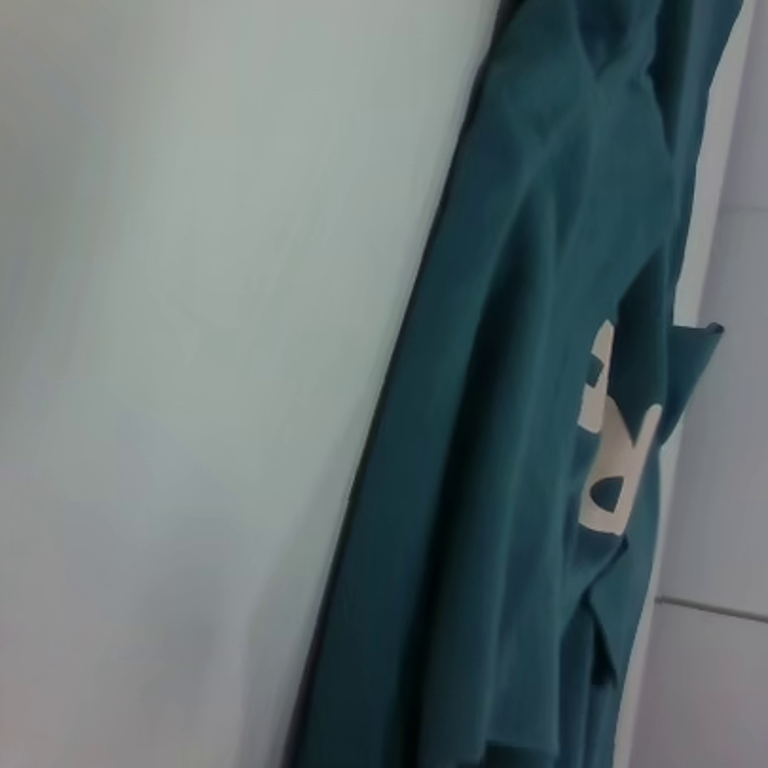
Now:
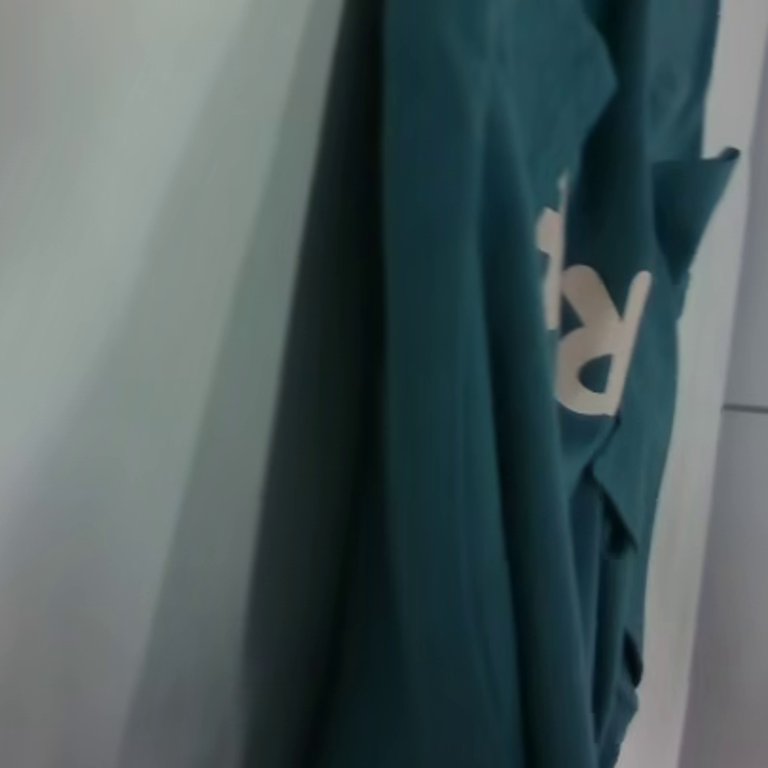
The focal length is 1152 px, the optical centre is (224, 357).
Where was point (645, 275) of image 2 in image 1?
[658, 408]
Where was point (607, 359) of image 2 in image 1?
[619, 480]
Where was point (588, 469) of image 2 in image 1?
[587, 594]
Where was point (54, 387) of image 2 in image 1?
[297, 322]
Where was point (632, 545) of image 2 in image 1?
[612, 679]
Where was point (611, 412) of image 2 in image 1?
[619, 532]
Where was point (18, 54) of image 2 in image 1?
[326, 22]
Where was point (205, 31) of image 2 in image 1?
[420, 62]
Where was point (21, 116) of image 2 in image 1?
[319, 76]
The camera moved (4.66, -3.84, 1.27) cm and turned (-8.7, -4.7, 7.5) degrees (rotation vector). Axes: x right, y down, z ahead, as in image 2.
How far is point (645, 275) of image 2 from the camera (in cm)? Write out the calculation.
In image 1: (658, 408)
Lens distortion: small
With the camera's turn undone = (658, 408) rotated by (8.7, 4.7, -7.5) degrees = (765, 165)
Shift in x = 765 − 645 = 120 px
Pixels from centre = 765 − 224 = 541 px
Depth = (focal length × move right − pixels from centre × move ahead) / shift = (1152 × 4.66 − 541 × 1.27) / 120 = (5368.32 − 687.07) / 120 = 4681.25 / 120 = 39.0 cm
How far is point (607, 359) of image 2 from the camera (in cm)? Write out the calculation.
In image 1: (619, 480)
Lens distortion: small
With the camera's turn undone = (619, 480) rotated by (8.7, 4.7, -7.5) degrees = (729, 246)
Shift in x = 729 − 607 = 122 px
Pixels from centre = 729 − 224 = 505 px
Depth = (focal length × move right − pixels from centre × move ahead) / shift = (1152 × 4.66 − 505 × 1.27) / 122 = (5368.32 − 641.35) / 122 = 4726.97 / 122 = 38.7 cm
